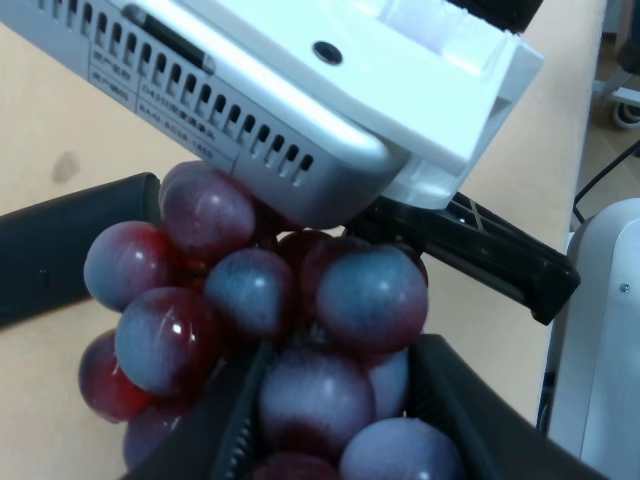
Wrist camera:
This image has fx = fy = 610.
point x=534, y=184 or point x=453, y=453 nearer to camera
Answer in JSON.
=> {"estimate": "point x=453, y=453"}
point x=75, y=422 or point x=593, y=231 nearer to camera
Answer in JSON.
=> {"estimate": "point x=75, y=422"}
